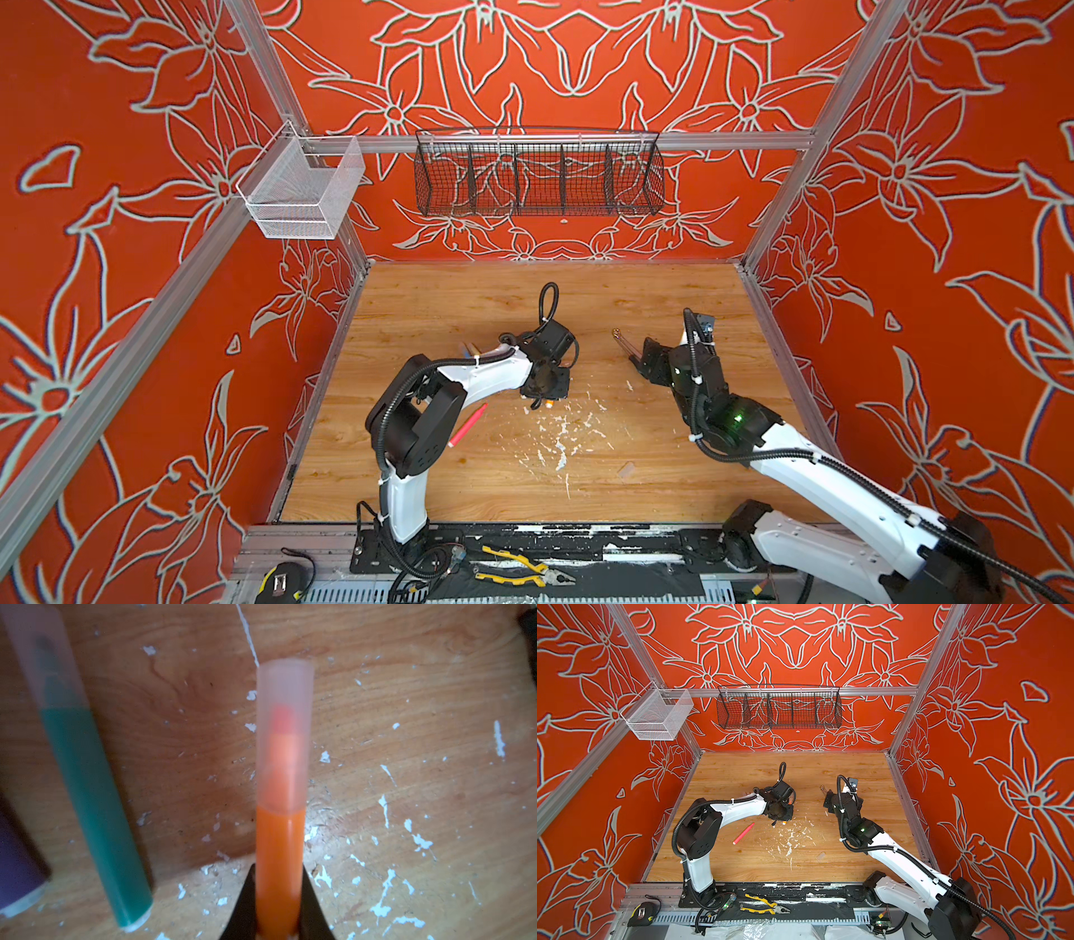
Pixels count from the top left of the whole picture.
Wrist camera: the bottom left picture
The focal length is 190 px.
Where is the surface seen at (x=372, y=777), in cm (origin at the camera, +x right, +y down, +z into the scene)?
(6.3, 0.7, 12.0)

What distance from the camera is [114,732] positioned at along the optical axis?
0.088 m

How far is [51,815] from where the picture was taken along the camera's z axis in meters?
0.087

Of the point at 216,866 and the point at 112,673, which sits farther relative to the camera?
the point at 216,866

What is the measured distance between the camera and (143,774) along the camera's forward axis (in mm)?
93

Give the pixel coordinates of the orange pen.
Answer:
(280, 842)

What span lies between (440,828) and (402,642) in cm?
12.5

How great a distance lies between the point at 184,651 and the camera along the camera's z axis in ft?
0.290

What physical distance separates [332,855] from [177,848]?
9.4cm

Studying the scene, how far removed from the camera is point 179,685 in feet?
0.296

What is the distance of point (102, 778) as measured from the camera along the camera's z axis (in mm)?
82

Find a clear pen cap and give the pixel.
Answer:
(284, 734)

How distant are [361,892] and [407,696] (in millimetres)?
126

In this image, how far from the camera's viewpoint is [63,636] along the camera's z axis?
0.077 m

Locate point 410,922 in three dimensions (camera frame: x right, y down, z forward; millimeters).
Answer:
(107, 115, 148)

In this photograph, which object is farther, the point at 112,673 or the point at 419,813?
the point at 419,813

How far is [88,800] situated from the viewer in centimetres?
8.0

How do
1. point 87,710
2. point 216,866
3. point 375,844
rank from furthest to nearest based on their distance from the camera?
point 375,844 > point 216,866 > point 87,710

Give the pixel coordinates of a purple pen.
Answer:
(17, 866)

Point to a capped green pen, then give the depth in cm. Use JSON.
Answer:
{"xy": [93, 808], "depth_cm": 8.1}

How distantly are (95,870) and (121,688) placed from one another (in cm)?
8.5
